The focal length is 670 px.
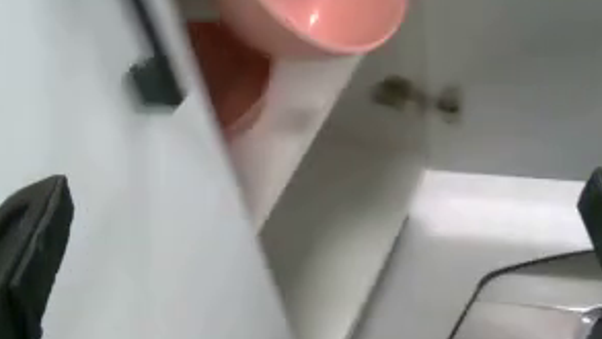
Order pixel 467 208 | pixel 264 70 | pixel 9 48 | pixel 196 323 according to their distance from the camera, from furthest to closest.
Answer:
pixel 467 208 > pixel 264 70 > pixel 196 323 > pixel 9 48

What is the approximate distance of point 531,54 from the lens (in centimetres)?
69.1

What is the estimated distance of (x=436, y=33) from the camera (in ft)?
2.317

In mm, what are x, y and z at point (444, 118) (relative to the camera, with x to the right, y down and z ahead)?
(163, -57, 780)

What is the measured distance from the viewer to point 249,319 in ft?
1.358

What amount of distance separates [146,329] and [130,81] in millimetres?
116

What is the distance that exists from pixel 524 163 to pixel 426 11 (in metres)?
0.229

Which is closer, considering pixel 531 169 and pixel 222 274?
pixel 222 274

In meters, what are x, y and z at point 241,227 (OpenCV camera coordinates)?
(-0.034, 0.033, 0.387)

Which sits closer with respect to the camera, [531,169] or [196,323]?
[196,323]

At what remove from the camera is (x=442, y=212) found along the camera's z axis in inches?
36.38

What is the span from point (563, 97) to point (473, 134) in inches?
4.24

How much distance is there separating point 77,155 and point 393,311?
2.083 ft

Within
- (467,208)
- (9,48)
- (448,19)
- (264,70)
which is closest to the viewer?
(9,48)

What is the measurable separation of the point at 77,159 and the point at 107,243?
0.137 feet

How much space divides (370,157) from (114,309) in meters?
0.590

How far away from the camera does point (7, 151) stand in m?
0.223

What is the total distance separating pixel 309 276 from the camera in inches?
29.10

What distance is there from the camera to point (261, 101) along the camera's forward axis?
516 millimetres

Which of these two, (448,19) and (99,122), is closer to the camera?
(99,122)

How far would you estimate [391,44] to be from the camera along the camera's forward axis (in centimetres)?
73.4

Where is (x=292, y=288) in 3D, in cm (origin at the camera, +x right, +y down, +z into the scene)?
(-0.9, 13.0, 73.0)

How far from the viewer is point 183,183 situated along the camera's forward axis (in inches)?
12.75
